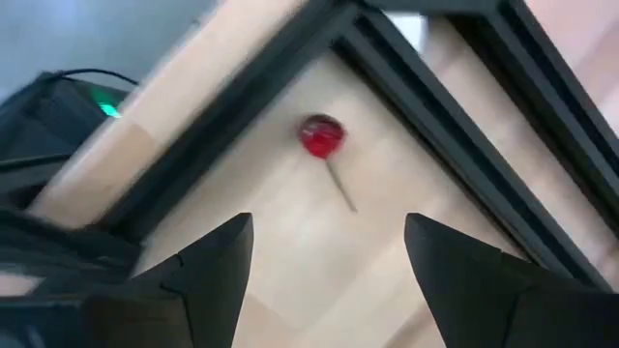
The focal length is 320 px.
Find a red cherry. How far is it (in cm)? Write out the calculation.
Position in the image: (321, 134)
Edges: (306, 149), (335, 120)
Size in pixels = √((335 − 306)² + (149 − 120)²) = 41 px
True size ≈ 1.9 cm
Depth = focal length × true size ÷ size in pixels = 320 × 1.9 ÷ 41 = 14.8 cm
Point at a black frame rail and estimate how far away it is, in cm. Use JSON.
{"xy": [344, 25], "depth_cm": 12.8}
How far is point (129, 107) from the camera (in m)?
0.14
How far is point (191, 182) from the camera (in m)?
0.13
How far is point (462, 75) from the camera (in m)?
0.16
